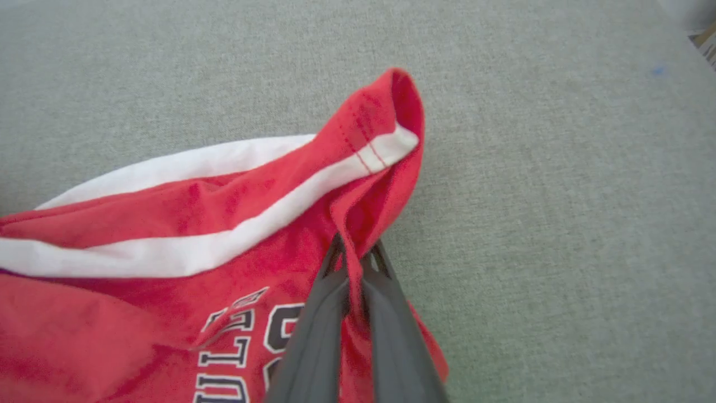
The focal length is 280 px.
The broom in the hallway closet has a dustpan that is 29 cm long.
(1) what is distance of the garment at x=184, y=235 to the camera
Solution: about 12.1 centimetres
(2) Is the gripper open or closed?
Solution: The gripper is closed on a fold of the fabric.
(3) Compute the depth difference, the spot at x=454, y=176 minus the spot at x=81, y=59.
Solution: about -4.9 centimetres
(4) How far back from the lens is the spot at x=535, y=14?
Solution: about 17.4 centimetres
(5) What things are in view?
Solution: A jersey, gripper fingers and a fabric-like surface.
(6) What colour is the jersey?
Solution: The jersey is red with white stripes and black lettering outlined in white.
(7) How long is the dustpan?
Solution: The dustpan is 29 cm long.
